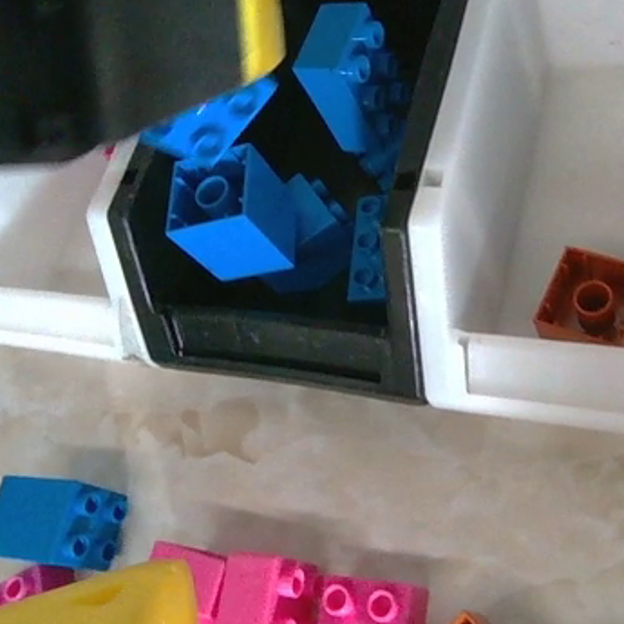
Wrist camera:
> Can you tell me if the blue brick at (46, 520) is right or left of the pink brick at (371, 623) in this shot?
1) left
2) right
1) left
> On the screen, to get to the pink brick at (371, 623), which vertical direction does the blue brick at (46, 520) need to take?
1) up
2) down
2) down
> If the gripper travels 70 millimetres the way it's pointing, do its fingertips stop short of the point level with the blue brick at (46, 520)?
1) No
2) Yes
2) Yes
